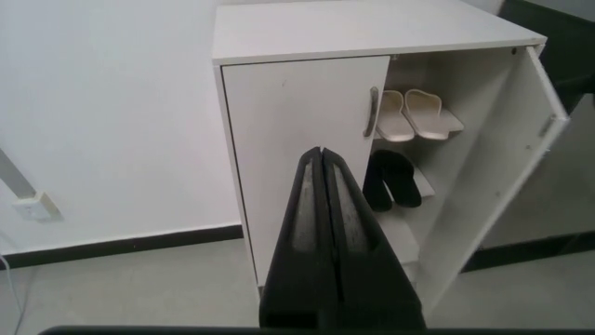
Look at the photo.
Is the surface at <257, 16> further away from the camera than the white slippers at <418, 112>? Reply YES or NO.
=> NO
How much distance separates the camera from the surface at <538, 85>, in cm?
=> roughly 50.9 cm
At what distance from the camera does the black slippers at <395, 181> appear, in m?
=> roughly 0.830 m
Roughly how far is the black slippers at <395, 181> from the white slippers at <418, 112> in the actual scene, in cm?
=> roughly 21.9 cm
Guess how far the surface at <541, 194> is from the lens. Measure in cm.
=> roughly 80.0 cm
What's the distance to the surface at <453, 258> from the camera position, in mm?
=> roughly 793 mm
